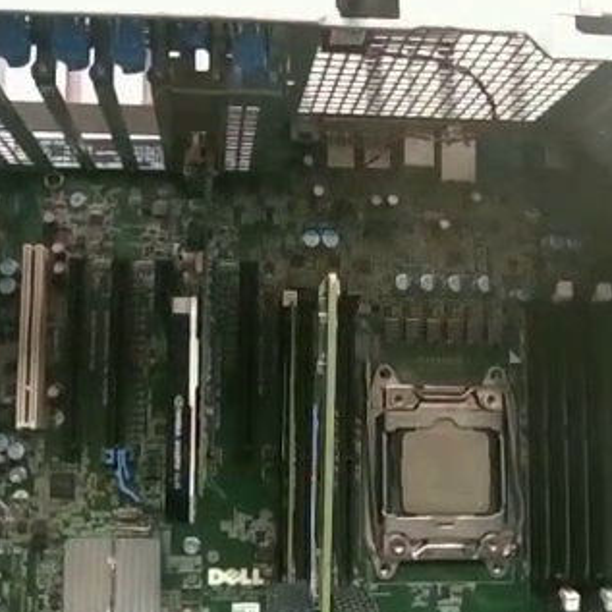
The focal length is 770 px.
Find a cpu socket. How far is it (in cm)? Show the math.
Location: (441, 441)
Opposite edges: (441, 386), (444, 561)
Apparent size = sqrt((444 - 441)**2 + (561 - 386)**2) = 175 px
Real size ~ 8.4 cm
Distance = focal length * real size / apparent size = 770 * 8.4 / 175 = 37.0 cm
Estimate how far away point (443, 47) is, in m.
0.278
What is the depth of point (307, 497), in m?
0.365
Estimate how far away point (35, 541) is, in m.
0.356
